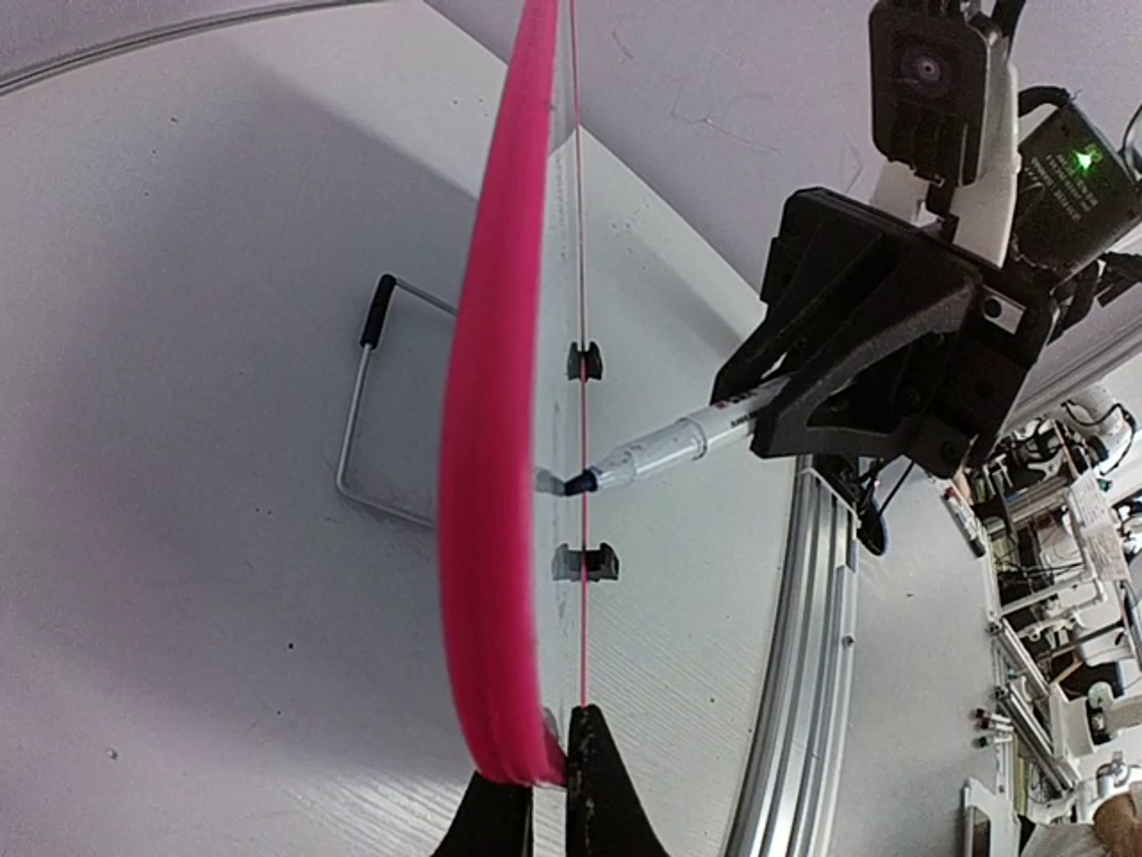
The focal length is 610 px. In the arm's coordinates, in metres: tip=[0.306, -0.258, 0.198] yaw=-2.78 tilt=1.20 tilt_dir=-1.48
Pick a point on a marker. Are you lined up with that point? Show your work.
Marker: pixel (727, 420)
Going straight down, the gripper lands at: (310, 767)
Gap right in the image ~ 0.031 m
Gap up in the image ~ 0.065 m
Image right, in the arm's axes = (cos(yaw), sin(yaw)) = (cos(-2.78), sin(-2.78)) = (-0.935, -0.354)
Image up, in the arm's axes = (-sin(yaw), cos(yaw)) = (0.354, -0.935)
Move = gap right * image right + gap up * image up = 0.031 * (-0.935, -0.354) + 0.065 * (0.354, -0.935) = (-0.006, -0.072) m
New position = tip + move = (0.306, -0.258) + (-0.006, -0.072) = (0.300, -0.330) m
Distance to move = sqrt((-0.006)**2 + (-0.072)**2) = 0.072 m
Lined up (within 0.02 m)? 0.072 >= 0.02, so no
